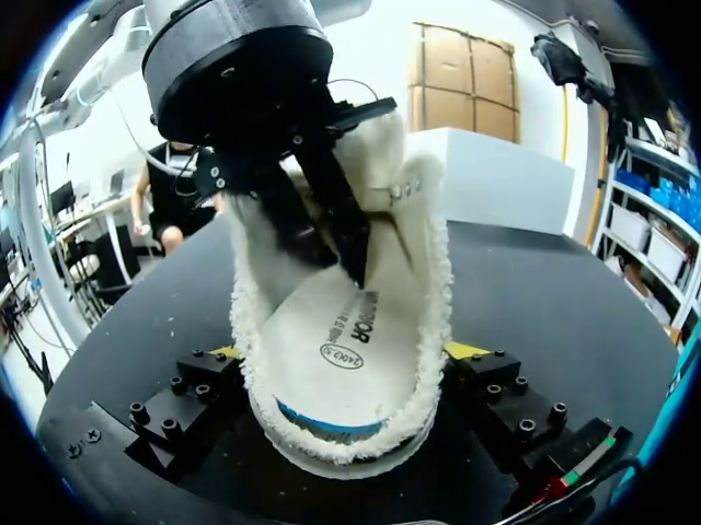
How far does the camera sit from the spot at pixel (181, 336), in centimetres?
Close to 11.8 centimetres.

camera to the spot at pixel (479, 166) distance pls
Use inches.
About 11.4 inches.

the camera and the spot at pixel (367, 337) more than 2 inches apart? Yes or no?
yes

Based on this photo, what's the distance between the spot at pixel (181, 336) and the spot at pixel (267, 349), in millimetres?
I'd say 91 millimetres.

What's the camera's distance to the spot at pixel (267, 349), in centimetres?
Depth: 7.9 centimetres.

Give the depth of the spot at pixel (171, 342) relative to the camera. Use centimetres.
Approximately 11.1 centimetres.

